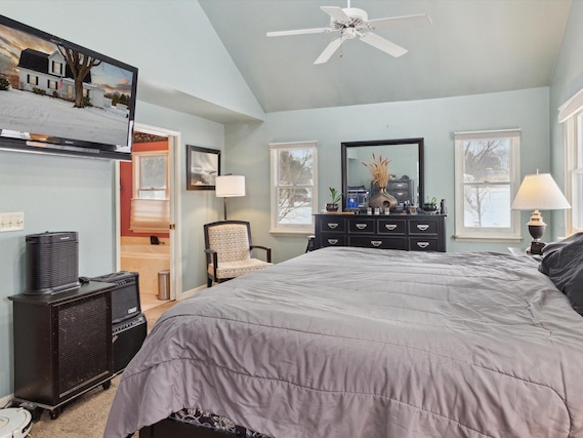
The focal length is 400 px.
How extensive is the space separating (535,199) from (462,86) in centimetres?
198

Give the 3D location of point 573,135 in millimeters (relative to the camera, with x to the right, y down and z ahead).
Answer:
(2752, -810, 3836)

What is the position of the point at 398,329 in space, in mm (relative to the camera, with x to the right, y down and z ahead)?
(376, 390, 1402)

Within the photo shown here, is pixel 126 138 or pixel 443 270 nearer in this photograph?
pixel 443 270

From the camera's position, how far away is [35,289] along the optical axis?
8.74 ft

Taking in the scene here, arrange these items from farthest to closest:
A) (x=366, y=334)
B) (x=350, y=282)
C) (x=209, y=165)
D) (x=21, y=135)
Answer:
(x=209, y=165) → (x=21, y=135) → (x=350, y=282) → (x=366, y=334)

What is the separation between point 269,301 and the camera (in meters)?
1.80

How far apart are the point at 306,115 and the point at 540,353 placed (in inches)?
192

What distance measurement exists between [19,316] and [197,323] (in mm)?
1689

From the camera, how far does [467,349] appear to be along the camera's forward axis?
1263 millimetres

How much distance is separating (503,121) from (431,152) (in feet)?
2.90

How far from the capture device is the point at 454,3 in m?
3.95

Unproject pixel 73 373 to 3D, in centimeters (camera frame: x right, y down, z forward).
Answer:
(-139, 99, 260)

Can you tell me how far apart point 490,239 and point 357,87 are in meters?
2.51

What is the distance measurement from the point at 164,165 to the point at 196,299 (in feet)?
15.5

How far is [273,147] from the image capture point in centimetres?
582

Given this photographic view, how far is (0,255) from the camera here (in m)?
2.71

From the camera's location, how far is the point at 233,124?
6.04 metres

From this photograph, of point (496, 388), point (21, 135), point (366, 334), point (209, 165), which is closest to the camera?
point (496, 388)

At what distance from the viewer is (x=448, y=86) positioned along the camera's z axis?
483 centimetres

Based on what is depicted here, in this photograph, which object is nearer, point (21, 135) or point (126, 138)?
point (21, 135)

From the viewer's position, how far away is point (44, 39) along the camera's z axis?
266 centimetres
